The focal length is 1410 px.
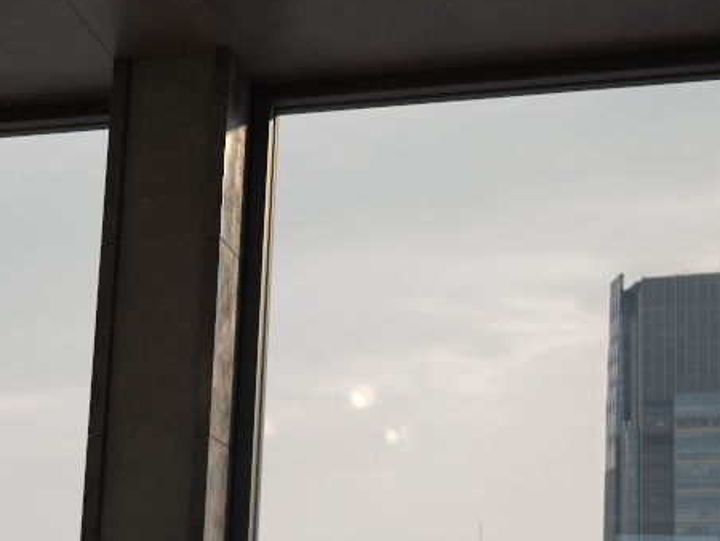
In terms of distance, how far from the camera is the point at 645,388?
4.14 meters

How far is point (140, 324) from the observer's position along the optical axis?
4.22 metres

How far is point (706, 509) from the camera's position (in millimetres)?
4002

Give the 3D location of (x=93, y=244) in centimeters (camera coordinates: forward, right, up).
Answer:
(464, -87, 9)

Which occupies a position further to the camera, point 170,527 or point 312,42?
point 312,42

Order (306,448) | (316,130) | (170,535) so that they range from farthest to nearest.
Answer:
(316,130)
(306,448)
(170,535)

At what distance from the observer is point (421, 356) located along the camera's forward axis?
430 centimetres

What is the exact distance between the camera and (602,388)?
4.17 m

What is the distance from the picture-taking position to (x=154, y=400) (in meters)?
4.14

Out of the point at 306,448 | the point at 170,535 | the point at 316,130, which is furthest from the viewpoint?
the point at 316,130

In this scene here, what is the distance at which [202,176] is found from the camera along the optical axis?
433 cm

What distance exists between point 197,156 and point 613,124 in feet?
4.06

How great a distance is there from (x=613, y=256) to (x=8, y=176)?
6.58ft

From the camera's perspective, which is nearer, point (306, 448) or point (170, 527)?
point (170, 527)

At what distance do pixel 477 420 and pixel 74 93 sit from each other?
1731 millimetres

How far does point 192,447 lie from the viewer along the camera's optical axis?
160 inches

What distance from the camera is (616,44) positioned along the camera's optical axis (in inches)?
173

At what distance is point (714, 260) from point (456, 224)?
0.75 metres

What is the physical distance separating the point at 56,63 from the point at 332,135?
35.4 inches

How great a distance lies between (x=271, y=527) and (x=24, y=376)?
0.99 meters

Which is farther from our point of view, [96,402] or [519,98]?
[519,98]

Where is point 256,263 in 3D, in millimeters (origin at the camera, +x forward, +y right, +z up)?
(4457, -323, 22)

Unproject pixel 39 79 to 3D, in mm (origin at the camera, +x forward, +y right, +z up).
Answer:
(4633, -1042, 620)
